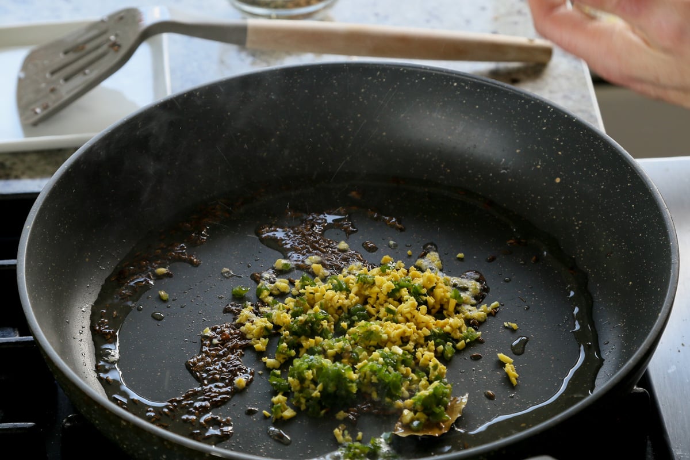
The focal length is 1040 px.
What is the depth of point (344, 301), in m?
0.513
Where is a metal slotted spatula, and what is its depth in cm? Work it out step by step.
Position in the image: (132, 27)
Opposite edges: (25, 60), (546, 43)
Size in pixels = sqrt((546 - 25)^2 + (60 - 43)^2) = 521 px
Physical size ≈ 31.3 cm
Distance from the camera = focal length * physical size / size in pixels = 1040 * 31.3 / 521 = 62.5 cm
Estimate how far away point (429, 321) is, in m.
0.506
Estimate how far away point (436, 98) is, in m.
0.590
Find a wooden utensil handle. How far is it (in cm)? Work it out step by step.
Position in the image: (393, 42)
Opposite edges: (248, 31), (549, 50)
Size in pixels = sqrt((549 - 248)^2 + (50 - 31)^2) = 302 px
Physical size ≈ 18.2 cm
Distance from the camera = focal length * physical size / size in pixels = 1040 * 18.2 / 302 = 62.7 cm
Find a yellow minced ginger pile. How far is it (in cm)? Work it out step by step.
Position in the image: (364, 338)
Opposite edges: (252, 345), (494, 311)
Size in pixels = sqrt((494 - 252)^2 + (345 - 311)^2) = 244 px
Physical size ≈ 11.8 cm
Distance from the camera = focal length * physical size / size in pixels = 1040 * 11.8 / 244 = 50.3 cm
